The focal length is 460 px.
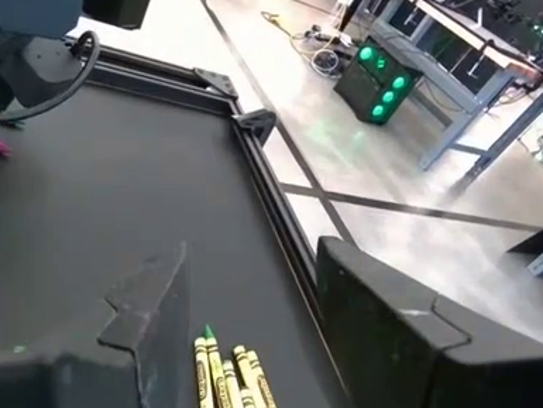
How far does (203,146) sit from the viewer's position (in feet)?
1.841

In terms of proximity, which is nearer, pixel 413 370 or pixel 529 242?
pixel 413 370

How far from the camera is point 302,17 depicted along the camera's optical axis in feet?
14.966

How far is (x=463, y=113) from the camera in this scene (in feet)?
10.599

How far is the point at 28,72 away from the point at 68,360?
1.015 ft

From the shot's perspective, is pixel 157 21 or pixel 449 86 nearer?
pixel 157 21

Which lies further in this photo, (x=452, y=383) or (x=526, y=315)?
(x=526, y=315)

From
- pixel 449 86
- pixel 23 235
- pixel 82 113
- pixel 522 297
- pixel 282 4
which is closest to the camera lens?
pixel 23 235

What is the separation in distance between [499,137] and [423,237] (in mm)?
1428

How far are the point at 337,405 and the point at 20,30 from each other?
35.4 centimetres

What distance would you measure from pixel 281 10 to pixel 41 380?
4.888 meters

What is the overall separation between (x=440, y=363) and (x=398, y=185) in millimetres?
2950

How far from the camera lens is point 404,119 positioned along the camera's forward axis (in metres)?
3.774

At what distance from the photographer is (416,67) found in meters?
3.269

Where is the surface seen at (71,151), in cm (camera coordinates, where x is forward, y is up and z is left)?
(43.5, 5.2, 20.1)

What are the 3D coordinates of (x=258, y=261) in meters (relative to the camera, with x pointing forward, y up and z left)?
(0.454, -0.056, 0.014)

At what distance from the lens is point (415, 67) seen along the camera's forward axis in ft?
10.709

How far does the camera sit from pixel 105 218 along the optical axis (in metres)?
0.395

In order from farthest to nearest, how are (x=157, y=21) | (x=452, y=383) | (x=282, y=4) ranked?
(x=282, y=4)
(x=157, y=21)
(x=452, y=383)

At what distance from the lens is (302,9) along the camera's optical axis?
4785mm

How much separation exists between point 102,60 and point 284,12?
4.310 m

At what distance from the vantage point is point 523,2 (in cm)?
344.7

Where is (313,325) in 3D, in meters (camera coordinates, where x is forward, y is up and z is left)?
(0.428, -0.109, -0.036)
